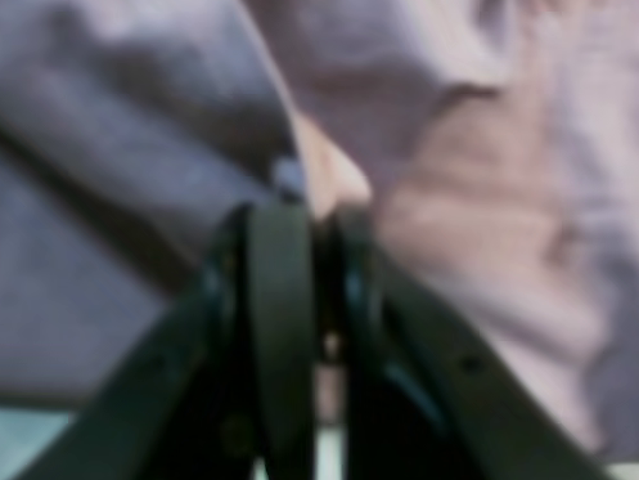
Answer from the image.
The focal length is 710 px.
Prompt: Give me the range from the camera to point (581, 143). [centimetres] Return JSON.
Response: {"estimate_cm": 22.3}

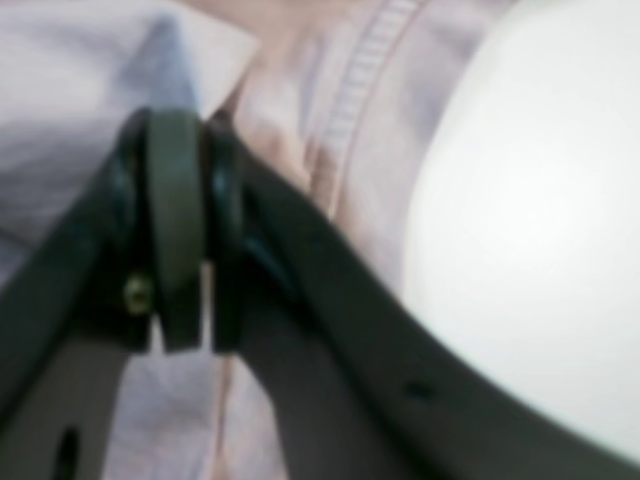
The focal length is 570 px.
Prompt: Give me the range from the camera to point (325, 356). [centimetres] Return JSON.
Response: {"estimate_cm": 6.9}

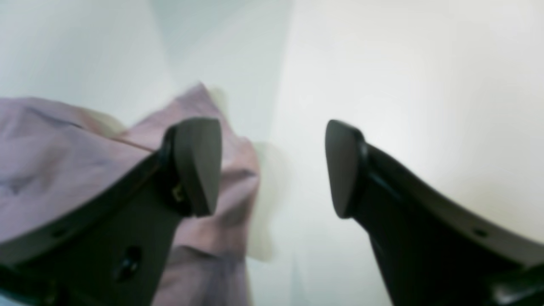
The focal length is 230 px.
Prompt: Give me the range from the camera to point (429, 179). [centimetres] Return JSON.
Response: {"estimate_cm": 22.3}

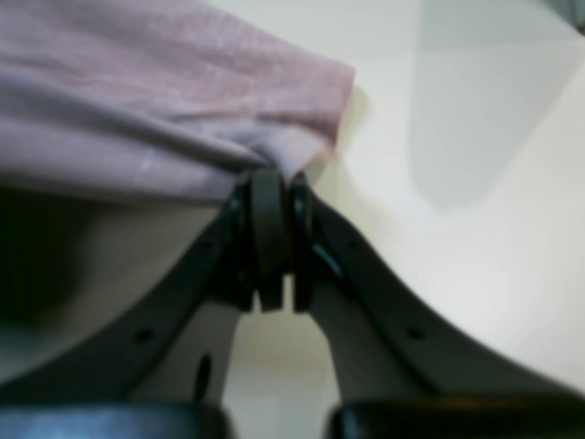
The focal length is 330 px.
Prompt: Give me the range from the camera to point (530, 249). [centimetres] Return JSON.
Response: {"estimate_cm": 26.4}

